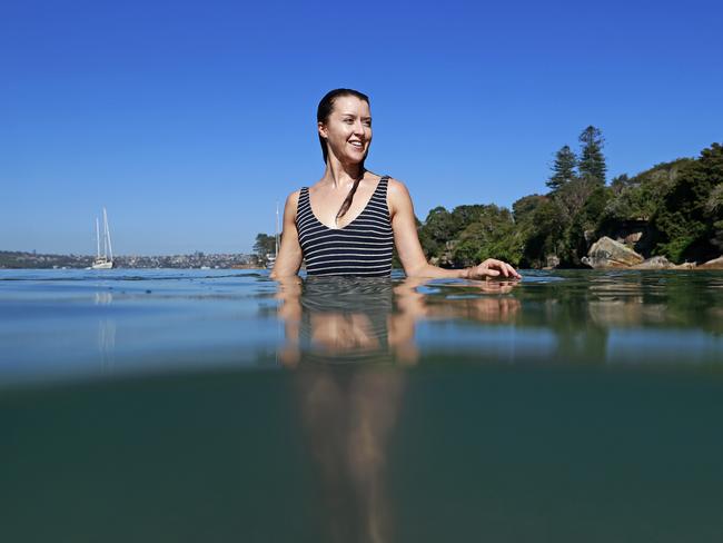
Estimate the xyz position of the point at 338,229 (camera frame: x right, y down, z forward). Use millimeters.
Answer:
(-147, -269, 3471)

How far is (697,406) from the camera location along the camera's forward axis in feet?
2.18

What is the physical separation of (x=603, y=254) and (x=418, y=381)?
96.0 ft

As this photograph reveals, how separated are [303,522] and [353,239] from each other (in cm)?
308

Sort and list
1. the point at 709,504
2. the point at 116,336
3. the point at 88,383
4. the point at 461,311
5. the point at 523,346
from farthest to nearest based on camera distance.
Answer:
the point at 461,311 > the point at 116,336 > the point at 523,346 > the point at 88,383 > the point at 709,504

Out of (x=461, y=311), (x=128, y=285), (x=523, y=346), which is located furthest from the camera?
(x=128, y=285)

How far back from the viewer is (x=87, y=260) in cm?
5253

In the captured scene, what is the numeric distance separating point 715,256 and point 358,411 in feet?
87.3

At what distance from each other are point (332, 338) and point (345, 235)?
243 centimetres

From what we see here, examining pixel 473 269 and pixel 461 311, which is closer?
pixel 461 311

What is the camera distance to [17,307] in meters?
2.10

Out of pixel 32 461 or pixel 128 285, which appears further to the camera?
pixel 128 285

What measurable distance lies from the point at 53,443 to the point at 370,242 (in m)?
2.98

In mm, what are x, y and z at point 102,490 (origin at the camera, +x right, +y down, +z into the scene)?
(-233, 197, 484)

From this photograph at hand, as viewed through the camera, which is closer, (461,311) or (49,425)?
(49,425)

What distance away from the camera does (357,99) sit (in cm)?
360

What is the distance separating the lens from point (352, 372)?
79 cm

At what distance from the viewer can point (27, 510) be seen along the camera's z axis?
0.46 metres

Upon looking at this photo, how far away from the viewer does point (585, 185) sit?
42.4m

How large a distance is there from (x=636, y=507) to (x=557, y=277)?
4.67 metres

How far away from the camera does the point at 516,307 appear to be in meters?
1.78

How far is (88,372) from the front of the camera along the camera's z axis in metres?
0.87

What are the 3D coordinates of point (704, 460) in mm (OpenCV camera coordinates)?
(336, 184, 526)
